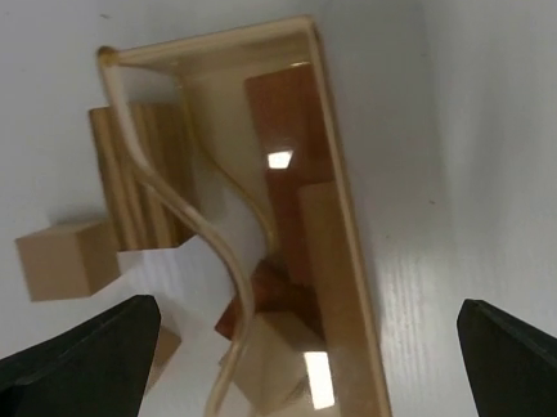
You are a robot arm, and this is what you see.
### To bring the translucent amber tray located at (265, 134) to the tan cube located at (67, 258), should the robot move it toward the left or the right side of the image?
left

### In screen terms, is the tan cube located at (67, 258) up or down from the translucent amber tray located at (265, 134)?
down

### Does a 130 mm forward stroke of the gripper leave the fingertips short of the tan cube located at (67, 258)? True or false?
false

